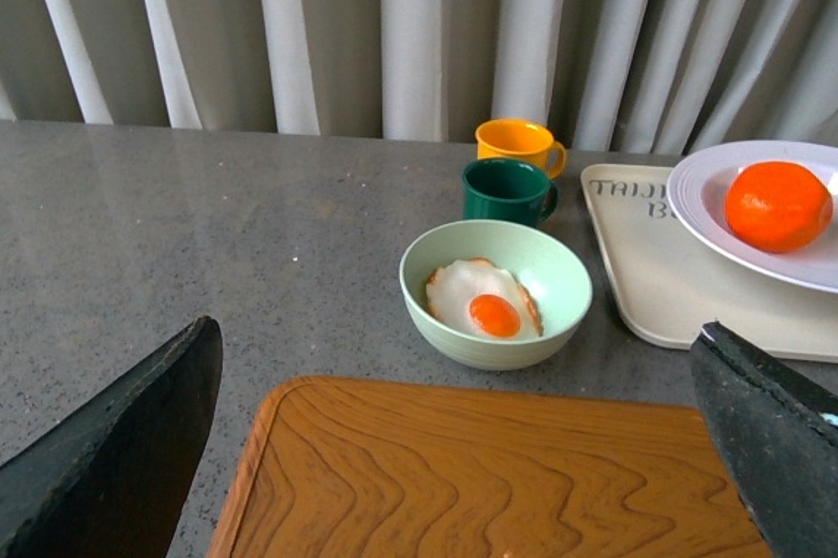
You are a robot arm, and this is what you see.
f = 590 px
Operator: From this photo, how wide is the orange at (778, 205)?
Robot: About 7.6 cm.
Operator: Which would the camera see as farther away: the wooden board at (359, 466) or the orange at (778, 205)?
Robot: The orange is farther.
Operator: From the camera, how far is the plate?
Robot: Its depth is about 49.4 cm.
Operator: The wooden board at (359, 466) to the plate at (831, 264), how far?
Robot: Looks like 43.9 cm.
